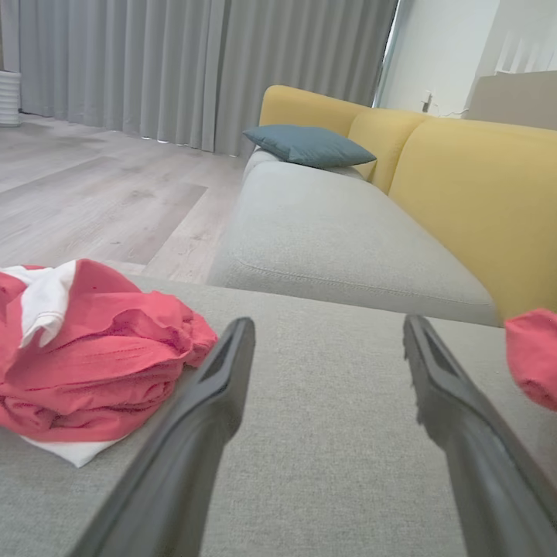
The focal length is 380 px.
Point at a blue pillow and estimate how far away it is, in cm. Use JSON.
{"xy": [307, 145], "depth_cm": 164.0}
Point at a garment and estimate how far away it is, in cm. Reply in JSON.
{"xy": [94, 341], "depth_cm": 23.8}
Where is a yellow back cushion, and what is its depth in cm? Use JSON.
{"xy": [551, 206], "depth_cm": 71.1}
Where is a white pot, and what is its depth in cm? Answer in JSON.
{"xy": [1, 113], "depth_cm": 249.2}
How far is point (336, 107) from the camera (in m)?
2.654
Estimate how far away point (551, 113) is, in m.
1.215
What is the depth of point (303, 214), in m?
0.861
